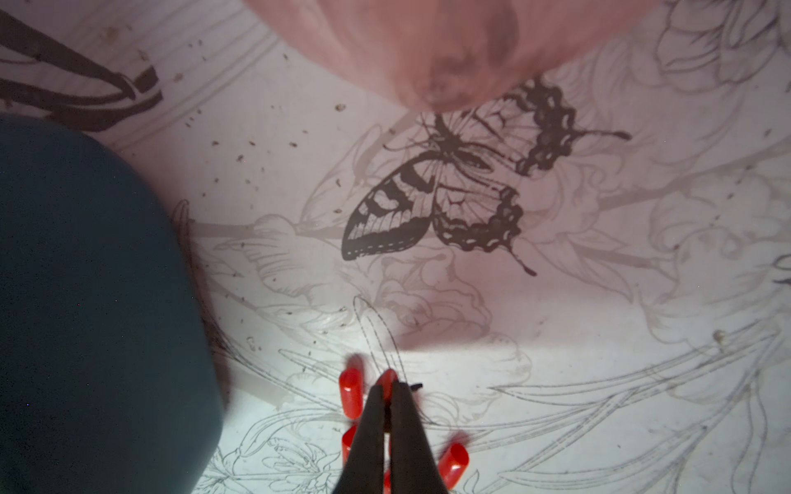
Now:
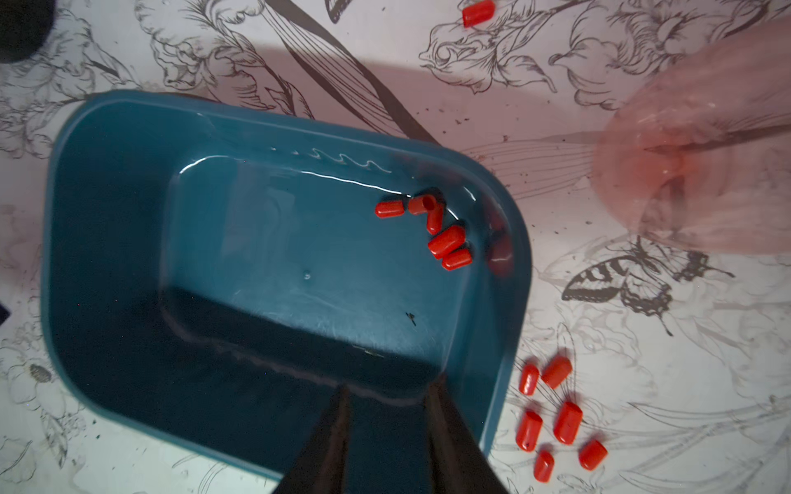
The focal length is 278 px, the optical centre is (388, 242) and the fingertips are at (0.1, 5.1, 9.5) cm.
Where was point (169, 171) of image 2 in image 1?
out of view
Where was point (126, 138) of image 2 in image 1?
out of view
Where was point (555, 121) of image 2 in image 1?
out of view
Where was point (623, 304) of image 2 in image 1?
[443, 242]
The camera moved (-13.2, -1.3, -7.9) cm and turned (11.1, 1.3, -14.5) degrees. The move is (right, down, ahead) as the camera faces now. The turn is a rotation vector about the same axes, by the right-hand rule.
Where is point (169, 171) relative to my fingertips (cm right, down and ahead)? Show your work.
Match in image 1: out of view, so can't triangulate
Estimated depth ~ 19.4 cm
Right of the camera ~ -15.3 cm
Down from the camera ~ -4.6 cm
From the fingertips = (right, down, depth) - fingertips = (-15.3, -4.6, 19.4) - (0.1, 5.1, 9.5) = (-15.4, -9.7, 9.9) cm
Between the fingers? no
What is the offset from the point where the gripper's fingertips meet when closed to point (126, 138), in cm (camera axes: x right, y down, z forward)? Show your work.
Match in image 1: out of view, so can't triangulate
Estimated depth ~ 15.7 cm
Right of the camera ~ -14.9 cm
Down from the camera ~ -5.4 cm
From the fingertips = (right, down, depth) - fingertips = (-14.9, -5.4, 15.7) - (0.1, 5.1, 9.5) = (-15.0, -10.5, 6.2) cm
Between the fingers? no
